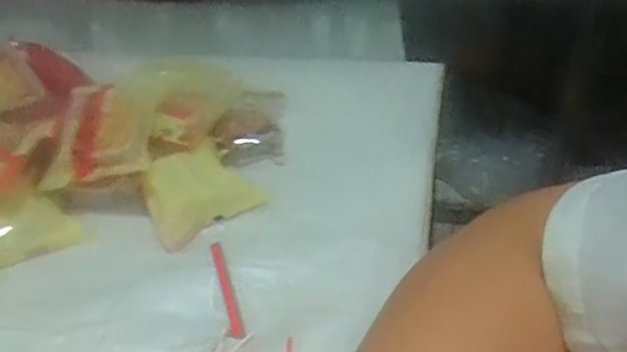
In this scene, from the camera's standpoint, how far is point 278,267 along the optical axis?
55.6 centimetres

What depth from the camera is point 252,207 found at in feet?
1.970

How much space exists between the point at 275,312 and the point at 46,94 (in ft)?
1.096

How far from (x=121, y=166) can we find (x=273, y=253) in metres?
0.172

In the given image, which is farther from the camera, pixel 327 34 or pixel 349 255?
pixel 327 34

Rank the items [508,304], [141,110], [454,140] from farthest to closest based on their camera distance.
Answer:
1. [454,140]
2. [141,110]
3. [508,304]

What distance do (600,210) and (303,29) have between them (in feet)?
3.554

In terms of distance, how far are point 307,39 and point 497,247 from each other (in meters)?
1.071

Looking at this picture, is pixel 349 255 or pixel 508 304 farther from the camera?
pixel 349 255

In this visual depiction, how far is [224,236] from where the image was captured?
0.576m

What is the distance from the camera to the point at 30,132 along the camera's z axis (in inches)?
23.56

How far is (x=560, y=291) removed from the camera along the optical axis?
0.832ft

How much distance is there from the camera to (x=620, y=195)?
0.827ft

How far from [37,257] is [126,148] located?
0.420 feet

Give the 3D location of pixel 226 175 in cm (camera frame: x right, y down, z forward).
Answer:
(-8.5, 0.0, 61.5)

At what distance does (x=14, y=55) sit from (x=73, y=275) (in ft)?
0.834

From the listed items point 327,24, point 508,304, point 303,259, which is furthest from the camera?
point 327,24

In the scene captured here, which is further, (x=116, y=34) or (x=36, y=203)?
(x=116, y=34)

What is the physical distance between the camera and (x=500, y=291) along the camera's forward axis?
272mm

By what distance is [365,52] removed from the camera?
4.429 feet

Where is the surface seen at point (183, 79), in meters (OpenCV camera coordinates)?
(-0.148, -0.109, 0.714)

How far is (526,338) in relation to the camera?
0.256 metres

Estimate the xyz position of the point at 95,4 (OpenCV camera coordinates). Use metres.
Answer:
(-0.432, -0.340, 1.244)
